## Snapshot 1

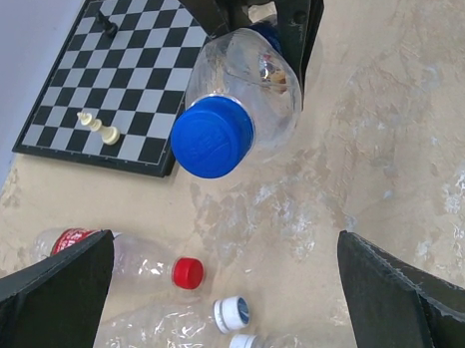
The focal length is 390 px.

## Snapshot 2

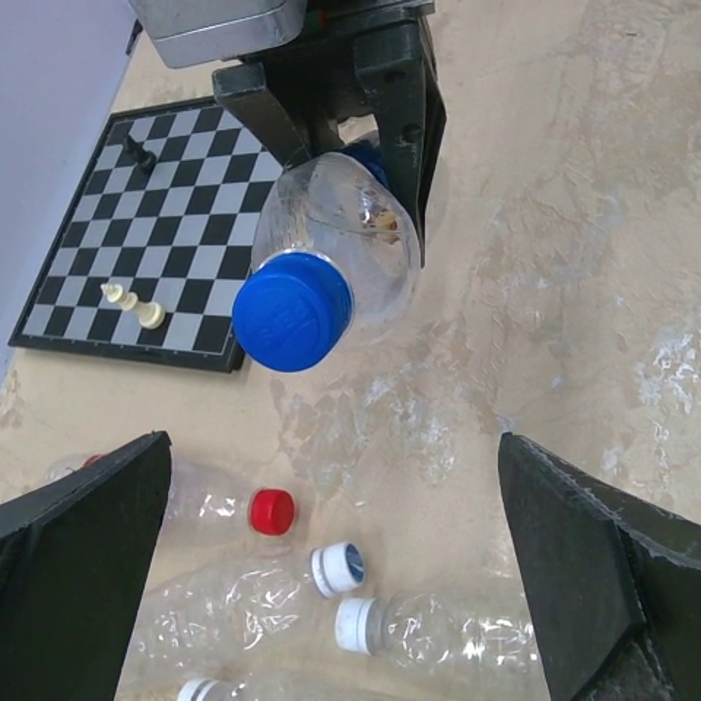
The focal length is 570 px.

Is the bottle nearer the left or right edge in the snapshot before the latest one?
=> left
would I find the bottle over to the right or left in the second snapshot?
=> left
